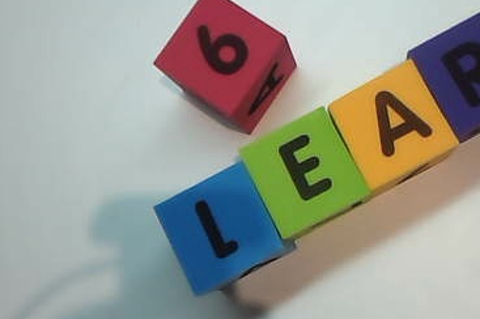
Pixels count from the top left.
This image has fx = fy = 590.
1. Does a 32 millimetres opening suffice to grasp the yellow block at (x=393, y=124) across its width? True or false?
False
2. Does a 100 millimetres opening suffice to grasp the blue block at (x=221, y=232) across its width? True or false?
True
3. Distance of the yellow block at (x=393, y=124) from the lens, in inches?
11.5 inches
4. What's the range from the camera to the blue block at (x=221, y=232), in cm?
29.3 centimetres
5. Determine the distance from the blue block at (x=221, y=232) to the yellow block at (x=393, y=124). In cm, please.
10.0 centimetres
